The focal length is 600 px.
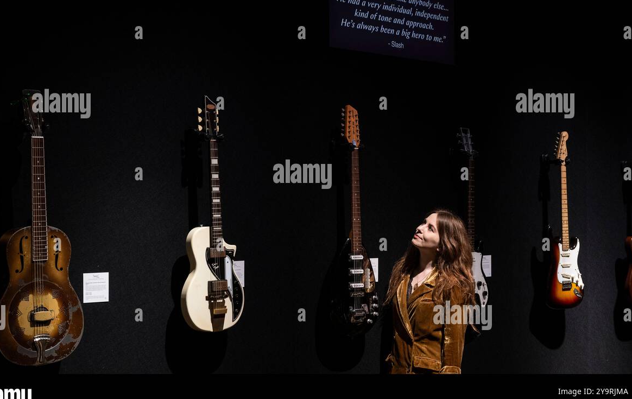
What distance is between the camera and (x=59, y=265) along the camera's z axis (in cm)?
263

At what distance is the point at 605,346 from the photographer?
4466 mm

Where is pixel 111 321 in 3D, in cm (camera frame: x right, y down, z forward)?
(-103, 62, 303)

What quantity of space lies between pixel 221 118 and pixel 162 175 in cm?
46

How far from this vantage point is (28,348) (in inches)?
99.8

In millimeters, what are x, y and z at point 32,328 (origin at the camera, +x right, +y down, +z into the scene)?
(-1202, 546, 2540)

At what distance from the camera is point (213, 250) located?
2.99 metres

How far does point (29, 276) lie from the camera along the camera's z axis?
254 cm

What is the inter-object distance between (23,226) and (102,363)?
78cm

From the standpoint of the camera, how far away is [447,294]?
282 centimetres

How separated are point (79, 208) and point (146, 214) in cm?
33

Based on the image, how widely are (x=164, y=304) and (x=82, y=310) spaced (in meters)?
0.42

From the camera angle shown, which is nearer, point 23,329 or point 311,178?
point 23,329

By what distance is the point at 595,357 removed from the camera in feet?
14.5

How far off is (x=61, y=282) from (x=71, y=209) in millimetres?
439

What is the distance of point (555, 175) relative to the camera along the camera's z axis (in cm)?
430

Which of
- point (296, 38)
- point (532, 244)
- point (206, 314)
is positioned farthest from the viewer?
point (532, 244)

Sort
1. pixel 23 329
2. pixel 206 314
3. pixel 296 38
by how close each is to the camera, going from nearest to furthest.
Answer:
pixel 23 329
pixel 206 314
pixel 296 38

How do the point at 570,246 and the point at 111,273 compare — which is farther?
the point at 570,246

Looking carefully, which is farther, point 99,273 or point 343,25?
point 343,25

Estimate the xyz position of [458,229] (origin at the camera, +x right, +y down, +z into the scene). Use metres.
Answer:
(0.71, 0.15, 3.03)

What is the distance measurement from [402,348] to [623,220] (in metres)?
2.50

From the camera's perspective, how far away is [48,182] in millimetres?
2870
